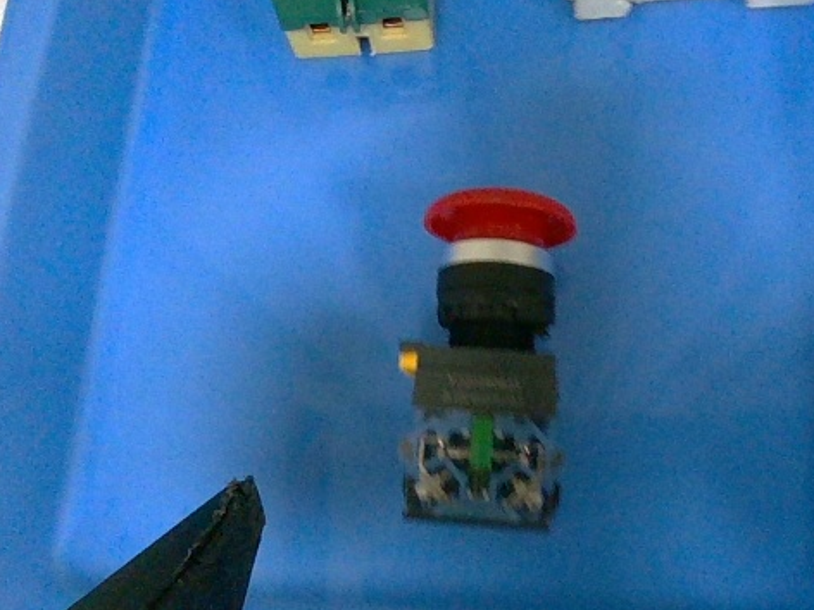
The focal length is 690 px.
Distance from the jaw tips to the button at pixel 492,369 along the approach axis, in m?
0.051
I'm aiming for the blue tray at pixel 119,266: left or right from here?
left
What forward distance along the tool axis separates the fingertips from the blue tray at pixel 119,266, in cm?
10.7
